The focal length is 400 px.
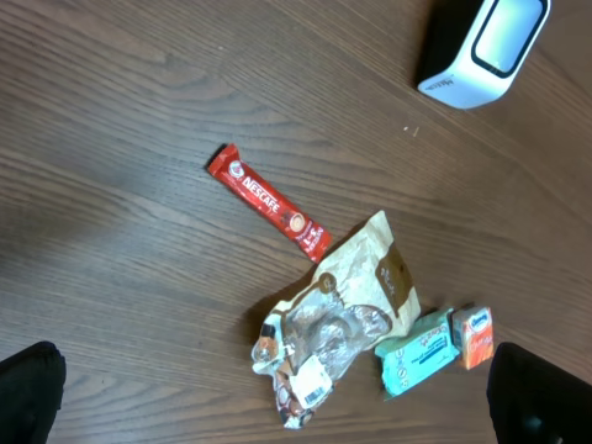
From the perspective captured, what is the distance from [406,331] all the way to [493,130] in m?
0.292

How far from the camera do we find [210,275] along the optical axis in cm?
37.9

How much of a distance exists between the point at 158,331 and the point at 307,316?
0.150 meters

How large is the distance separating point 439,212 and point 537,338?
32.1 centimetres

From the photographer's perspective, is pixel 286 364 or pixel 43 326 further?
pixel 286 364

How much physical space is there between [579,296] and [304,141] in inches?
23.64

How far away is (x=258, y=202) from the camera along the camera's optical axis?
1.251 ft

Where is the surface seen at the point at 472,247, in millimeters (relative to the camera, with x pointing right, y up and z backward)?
(240, -34, -560)

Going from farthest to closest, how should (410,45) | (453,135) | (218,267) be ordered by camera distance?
(453,135), (410,45), (218,267)

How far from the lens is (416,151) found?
0.487m

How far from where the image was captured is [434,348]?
1.690ft

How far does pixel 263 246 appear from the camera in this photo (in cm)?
40.3

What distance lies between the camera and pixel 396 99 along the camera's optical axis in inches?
18.22

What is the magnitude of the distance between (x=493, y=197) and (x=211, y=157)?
15.96 inches

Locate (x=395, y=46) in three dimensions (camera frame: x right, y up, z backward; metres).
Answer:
(0.110, 0.196, -0.452)

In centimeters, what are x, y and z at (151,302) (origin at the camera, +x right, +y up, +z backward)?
(-13.2, -7.3, -35.5)

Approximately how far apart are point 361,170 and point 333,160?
4.0 centimetres

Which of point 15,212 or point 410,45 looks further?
point 410,45

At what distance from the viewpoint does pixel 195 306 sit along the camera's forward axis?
376mm

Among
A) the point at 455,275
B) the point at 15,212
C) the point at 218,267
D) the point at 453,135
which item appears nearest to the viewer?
the point at 15,212

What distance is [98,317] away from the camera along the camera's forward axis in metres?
0.333

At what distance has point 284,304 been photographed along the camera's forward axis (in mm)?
402
